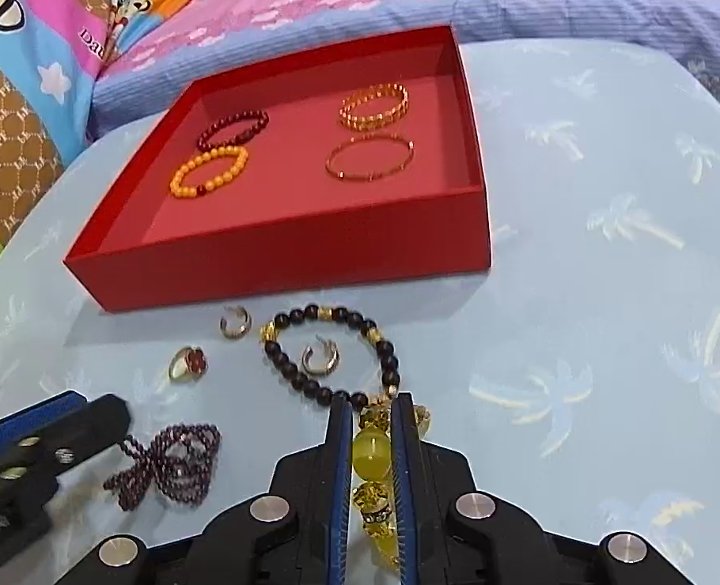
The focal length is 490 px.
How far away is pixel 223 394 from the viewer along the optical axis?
0.744ft

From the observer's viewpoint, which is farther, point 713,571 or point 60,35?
point 60,35

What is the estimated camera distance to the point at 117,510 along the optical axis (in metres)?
0.196

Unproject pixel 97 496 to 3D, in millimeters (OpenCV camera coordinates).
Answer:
(-130, 101, 203)

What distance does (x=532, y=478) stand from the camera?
0.165 meters

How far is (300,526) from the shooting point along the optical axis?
0.074m

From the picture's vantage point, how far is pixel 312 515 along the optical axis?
0.076m

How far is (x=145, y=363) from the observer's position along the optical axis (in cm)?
25.2

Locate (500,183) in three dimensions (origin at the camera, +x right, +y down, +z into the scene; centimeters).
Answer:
(8.2, -6.4, 27.5)

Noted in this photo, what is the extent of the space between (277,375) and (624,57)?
1.281 ft

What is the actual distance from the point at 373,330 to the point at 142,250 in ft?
0.412

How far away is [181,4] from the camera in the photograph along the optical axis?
761 mm

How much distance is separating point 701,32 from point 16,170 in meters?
0.749

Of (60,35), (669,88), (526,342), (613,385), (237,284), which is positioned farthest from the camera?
(60,35)

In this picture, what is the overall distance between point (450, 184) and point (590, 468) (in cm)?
18.1

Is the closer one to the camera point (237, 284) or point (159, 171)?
point (237, 284)

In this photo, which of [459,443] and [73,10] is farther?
[73,10]

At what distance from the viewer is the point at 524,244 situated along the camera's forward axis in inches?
9.45

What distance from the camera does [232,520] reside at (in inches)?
2.79

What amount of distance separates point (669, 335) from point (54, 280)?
410 mm

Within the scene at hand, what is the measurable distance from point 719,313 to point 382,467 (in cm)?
17.7

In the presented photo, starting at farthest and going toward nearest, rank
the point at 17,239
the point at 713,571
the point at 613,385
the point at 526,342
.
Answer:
the point at 17,239, the point at 526,342, the point at 613,385, the point at 713,571

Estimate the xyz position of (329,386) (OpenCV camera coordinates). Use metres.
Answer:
(-0.014, 0.042, 0.216)
